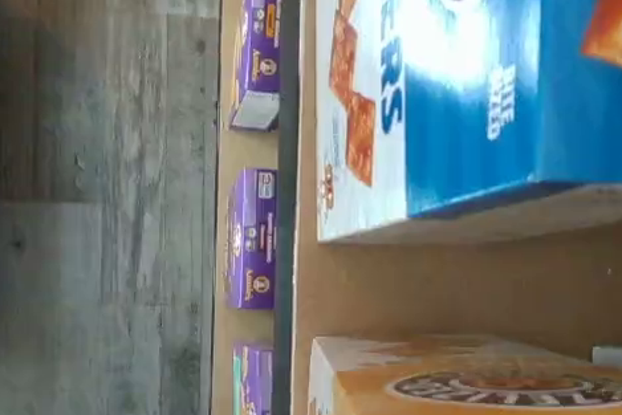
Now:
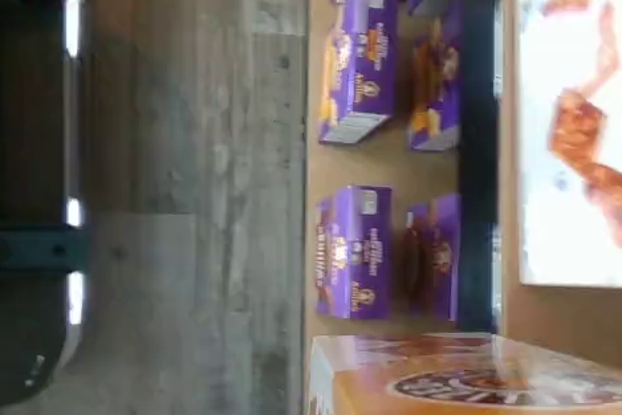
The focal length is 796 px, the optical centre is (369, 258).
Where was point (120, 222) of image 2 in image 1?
[20, 210]
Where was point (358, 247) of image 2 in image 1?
[253, 232]
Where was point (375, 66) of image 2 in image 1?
[274, 43]
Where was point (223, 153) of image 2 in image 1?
[133, 140]
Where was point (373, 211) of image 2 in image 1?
[269, 195]
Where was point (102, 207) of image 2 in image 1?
[2, 196]
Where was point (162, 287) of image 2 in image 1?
[65, 279]
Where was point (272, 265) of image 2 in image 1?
[184, 258]
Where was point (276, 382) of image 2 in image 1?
[187, 380]
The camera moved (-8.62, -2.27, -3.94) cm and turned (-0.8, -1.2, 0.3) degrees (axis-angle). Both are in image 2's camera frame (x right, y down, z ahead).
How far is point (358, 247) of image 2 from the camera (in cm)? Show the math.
Same point in image 1: (253, 232)
Lens distortion: small
Corrected for the turn = (253, 232) rotated by (0.8, 1.2, -0.3) degrees = (270, 222)
Shift in x = 270 - 358 = -88 px
Pixels from centre = 270 - 369 = -99 px
Depth = (focal length · move right - pixels from centre · move ahead) / shift = (796 · (-8.62) - (-99) · (-3.94)) / (-88) = (-6861.52 - 390.06) / (-88) = -7251.58 / (-88) = 82.4 cm
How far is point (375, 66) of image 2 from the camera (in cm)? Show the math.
Same point in image 1: (274, 43)
Lens distortion: small
Corrected for the turn = (274, 43) rotated by (0.8, 1.2, -0.3) degrees = (289, 32)
Shift in x = 289 - 375 = -86 px
Pixels from centre = 289 - 369 = -80 px
Depth = (focal length · move right - pixels from centre · move ahead) / shift = (796 · (-8.62) - (-80) · (-3.94)) / (-86) = (-6861.52 - 315.2) / (-86) = -7176.72 / (-86) = 83.5 cm
